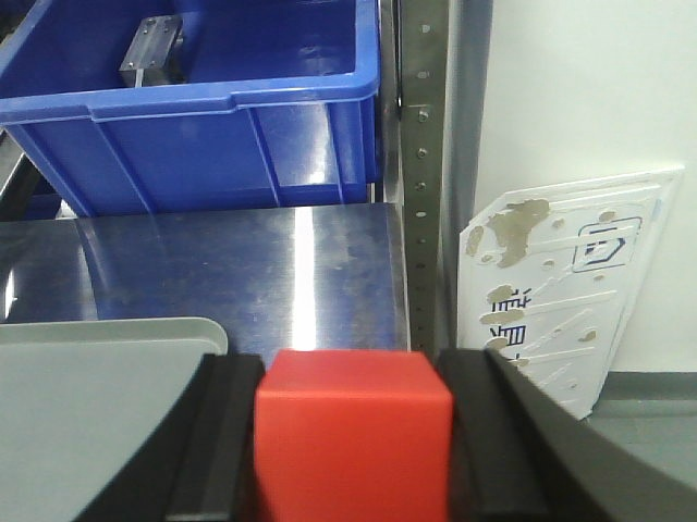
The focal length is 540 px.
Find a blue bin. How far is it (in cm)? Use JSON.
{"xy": [267, 125], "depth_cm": 48.2}
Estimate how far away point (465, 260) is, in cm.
84.0
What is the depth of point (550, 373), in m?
1.061
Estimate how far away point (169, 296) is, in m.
0.478
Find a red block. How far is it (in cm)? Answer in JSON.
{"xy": [352, 424], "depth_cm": 8.9}
